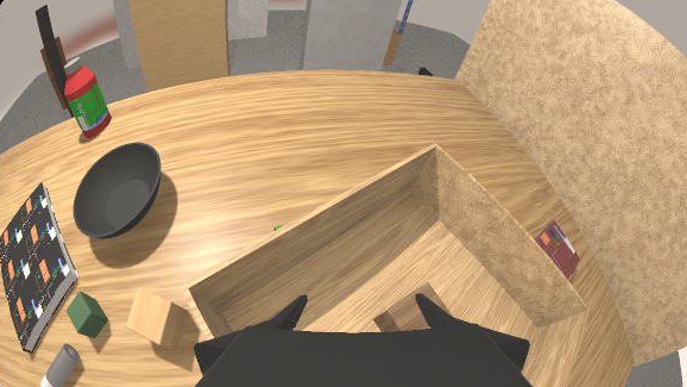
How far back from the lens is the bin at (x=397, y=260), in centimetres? 22.8 cm
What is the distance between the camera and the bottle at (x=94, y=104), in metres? 0.228 m
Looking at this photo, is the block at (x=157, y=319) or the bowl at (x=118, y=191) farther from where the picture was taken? The bowl
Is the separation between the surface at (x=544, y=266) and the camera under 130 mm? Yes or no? No
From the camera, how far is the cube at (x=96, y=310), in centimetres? 12.8 cm
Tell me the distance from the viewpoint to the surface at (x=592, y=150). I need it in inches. 10.7 in
